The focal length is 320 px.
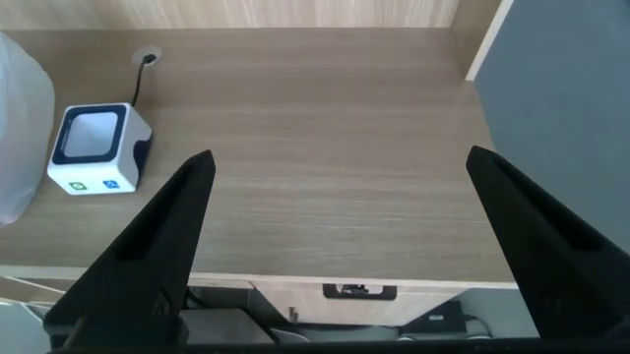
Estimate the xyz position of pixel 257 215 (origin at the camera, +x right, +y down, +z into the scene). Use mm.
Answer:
(-70, 50, 403)

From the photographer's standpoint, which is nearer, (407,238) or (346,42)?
(407,238)

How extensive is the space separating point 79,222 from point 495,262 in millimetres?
514

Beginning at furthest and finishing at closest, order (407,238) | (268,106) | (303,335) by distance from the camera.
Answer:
(303,335) > (268,106) > (407,238)

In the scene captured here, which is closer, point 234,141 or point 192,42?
point 234,141

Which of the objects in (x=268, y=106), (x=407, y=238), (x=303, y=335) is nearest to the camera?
(x=407, y=238)

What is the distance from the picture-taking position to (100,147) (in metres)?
0.409

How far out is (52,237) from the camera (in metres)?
0.391

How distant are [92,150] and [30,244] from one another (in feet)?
0.433

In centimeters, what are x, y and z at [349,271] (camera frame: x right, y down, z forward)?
(4.2, 11.0, 36.6)

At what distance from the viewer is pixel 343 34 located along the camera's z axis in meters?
0.598

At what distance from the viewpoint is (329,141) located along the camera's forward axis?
1.522ft

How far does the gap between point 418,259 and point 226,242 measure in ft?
0.748

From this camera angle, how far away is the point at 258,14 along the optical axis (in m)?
0.588

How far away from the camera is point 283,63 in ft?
1.835

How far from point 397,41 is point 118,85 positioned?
1.614 feet

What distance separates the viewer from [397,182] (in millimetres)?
426

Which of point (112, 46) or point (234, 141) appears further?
point (112, 46)

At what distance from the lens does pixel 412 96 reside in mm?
507

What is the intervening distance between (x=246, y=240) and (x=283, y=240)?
4.4cm

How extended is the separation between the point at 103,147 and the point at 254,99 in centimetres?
22.0

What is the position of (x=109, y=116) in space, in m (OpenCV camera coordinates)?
(-0.274, -0.080, 0.431)

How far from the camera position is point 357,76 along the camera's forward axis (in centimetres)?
53.6
